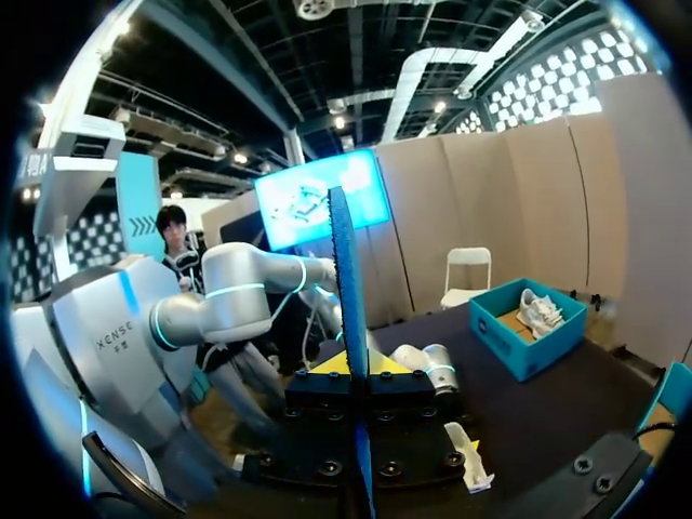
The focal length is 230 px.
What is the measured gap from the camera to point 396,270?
220.4 centimetres

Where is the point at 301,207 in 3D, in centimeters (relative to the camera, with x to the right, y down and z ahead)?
(-49.8, -48.6, 179.3)

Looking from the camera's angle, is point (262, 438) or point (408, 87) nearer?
point (262, 438)

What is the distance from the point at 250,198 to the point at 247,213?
176 millimetres

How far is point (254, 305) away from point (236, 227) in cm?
232.3

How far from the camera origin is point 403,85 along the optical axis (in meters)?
3.233

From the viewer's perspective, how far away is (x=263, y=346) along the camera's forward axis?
88.03 inches

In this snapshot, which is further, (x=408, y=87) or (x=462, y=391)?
(x=408, y=87)

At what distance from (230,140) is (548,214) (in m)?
5.726

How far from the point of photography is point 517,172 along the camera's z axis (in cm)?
185.0

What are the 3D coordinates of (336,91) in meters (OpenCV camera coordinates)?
(-0.496, -3.511, 3.579)

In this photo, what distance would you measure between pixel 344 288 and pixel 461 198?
7.326 feet

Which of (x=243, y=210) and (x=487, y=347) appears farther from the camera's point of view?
(x=243, y=210)

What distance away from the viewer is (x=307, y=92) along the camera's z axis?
3.404 metres

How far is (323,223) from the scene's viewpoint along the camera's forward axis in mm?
1852

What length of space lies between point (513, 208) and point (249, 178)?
613.9 cm

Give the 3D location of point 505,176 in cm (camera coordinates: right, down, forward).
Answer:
(149.4, -92.6, 189.1)

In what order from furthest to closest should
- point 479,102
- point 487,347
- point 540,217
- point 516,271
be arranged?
point 479,102 > point 516,271 > point 540,217 > point 487,347

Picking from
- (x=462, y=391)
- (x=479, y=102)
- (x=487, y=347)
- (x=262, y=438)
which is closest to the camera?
(x=462, y=391)

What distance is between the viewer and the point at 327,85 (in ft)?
11.339

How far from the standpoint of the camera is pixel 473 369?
615 mm

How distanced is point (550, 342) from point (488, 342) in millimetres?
253

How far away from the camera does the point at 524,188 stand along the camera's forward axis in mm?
1851
